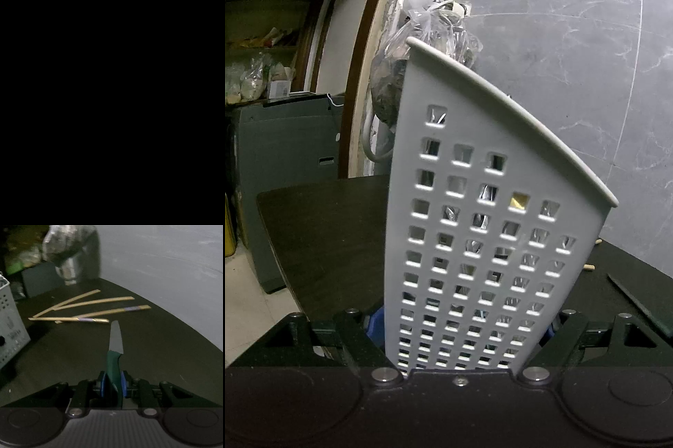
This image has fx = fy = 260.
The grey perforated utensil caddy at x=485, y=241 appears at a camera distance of 80 mm.
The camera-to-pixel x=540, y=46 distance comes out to 432 mm.
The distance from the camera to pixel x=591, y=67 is 377 mm.
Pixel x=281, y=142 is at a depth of 825 mm.
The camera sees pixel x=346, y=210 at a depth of 340 mm.
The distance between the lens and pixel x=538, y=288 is 85 mm.
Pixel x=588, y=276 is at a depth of 297 mm.
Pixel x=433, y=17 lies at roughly 417 mm from the camera.
